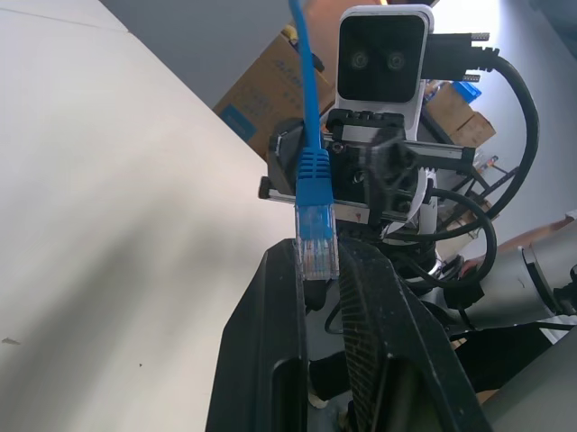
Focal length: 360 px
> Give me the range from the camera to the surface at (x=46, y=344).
170 millimetres
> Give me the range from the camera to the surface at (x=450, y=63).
167 millimetres
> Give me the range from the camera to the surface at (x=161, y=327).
230 millimetres
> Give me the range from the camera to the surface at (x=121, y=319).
212 millimetres
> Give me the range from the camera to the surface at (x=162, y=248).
280 millimetres
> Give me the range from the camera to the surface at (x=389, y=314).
66 millimetres
